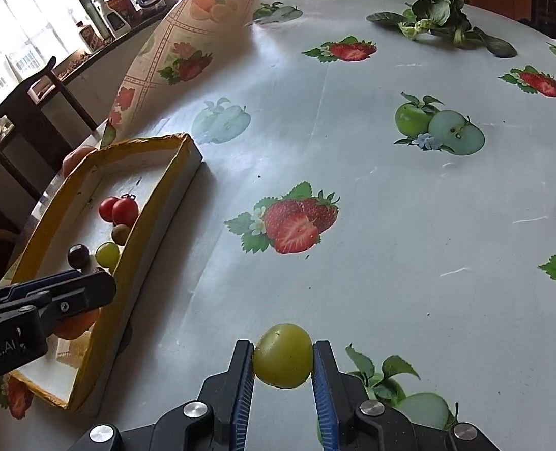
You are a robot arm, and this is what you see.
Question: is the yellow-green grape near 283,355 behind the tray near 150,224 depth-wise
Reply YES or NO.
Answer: NO

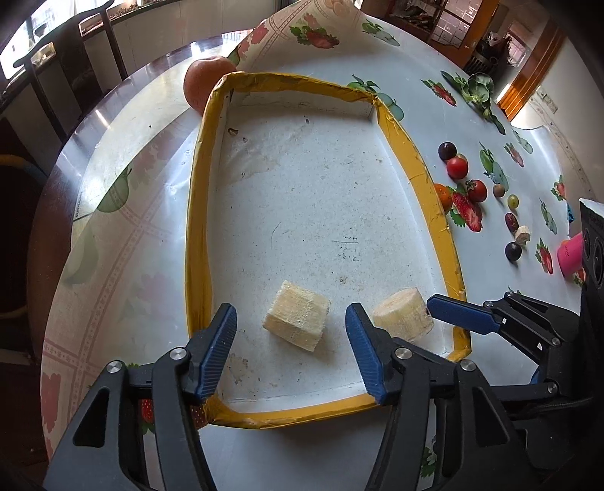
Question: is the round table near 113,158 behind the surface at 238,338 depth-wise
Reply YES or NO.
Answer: YES

